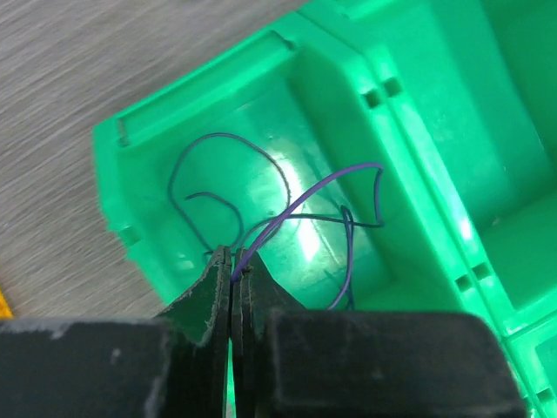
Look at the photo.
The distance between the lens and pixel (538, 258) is 200mm.
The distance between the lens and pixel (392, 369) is 32mm.
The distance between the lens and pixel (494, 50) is 238mm.
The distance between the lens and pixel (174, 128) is 185mm.
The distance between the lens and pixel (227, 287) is 100mm.
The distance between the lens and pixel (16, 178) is 210mm.
